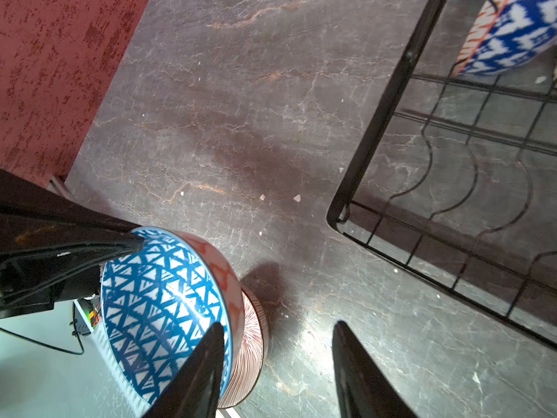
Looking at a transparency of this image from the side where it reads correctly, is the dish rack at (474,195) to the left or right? Right
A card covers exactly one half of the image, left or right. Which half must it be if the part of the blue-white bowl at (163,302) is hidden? Left
